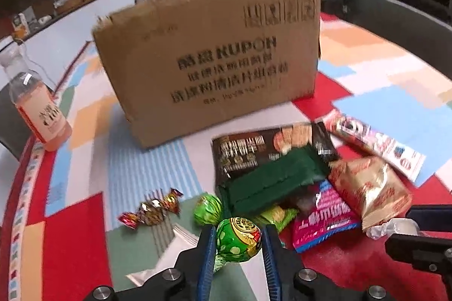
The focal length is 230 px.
Were the dark green packet @ [246, 195] and the cardboard box @ [200, 57] placed side by side, the wider one would be the cardboard box.
The horizontal direction the pink packet @ [330, 216] must move in the image to reach the dark green packet @ [246, 195] is left.
The horizontal direction the cardboard box @ [200, 57] must move in the image to reach the pink packet @ [330, 216] is right.
For the cardboard box @ [200, 57] versus the dark green packet @ [246, 195] in the camera frame, the vertical direction is up.
The way the cardboard box @ [200, 57] must go, vertically in the frame, to land at the pink packet @ [330, 216] is down.
